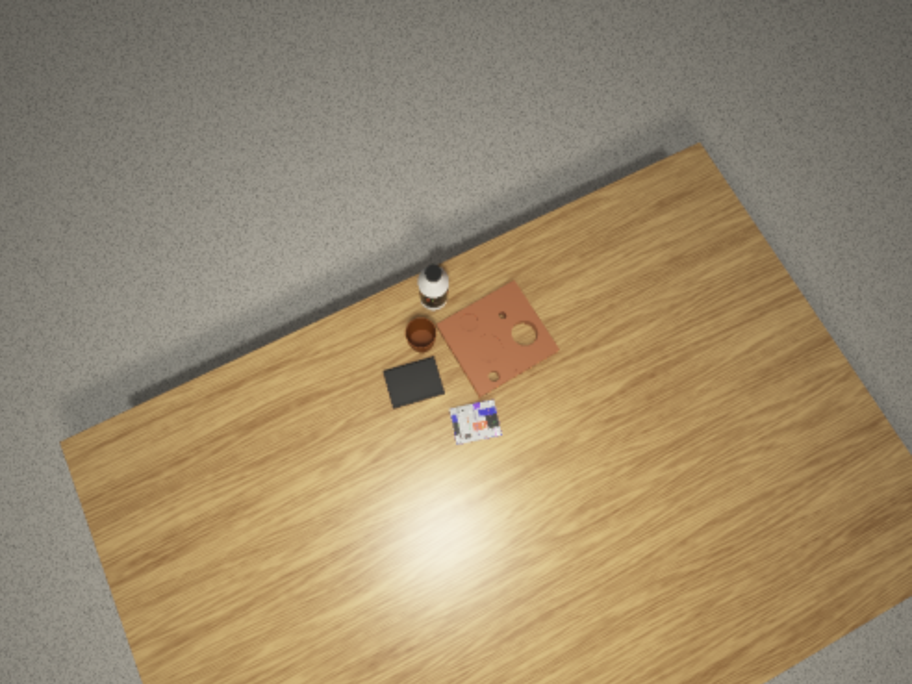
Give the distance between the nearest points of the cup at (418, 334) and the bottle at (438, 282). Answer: ~3.8 centimetres
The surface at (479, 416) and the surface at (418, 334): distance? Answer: ~20.1 centimetres
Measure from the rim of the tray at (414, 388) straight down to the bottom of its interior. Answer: ~1.2 centimetres
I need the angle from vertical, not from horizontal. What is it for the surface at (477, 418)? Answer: ~90 degrees
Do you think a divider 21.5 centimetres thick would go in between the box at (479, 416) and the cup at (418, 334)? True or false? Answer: False
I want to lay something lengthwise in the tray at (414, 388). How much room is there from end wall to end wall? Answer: ~10.1 centimetres
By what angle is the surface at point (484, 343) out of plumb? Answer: ~86 degrees
